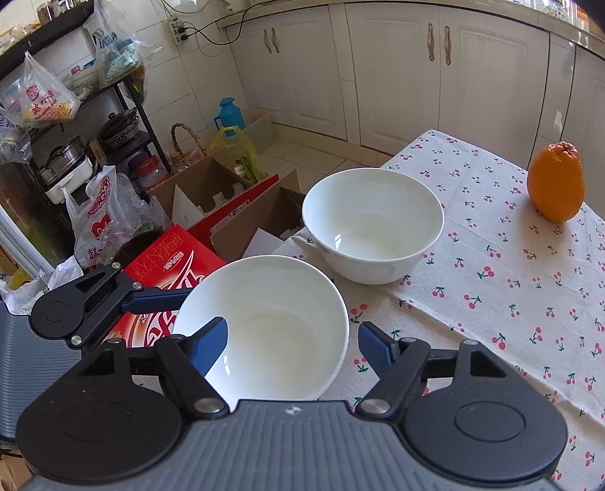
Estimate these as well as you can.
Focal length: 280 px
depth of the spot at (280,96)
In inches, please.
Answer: Approximately 54.7 inches.
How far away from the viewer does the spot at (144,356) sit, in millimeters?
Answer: It's about 80 millimeters away.
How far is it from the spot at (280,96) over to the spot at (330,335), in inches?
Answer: The distance is about 61.7 inches.
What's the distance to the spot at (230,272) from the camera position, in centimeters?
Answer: I'd estimate 17.8 centimeters.
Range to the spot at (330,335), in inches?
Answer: Its depth is about 5.9 inches.
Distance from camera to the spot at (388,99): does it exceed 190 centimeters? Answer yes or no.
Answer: no
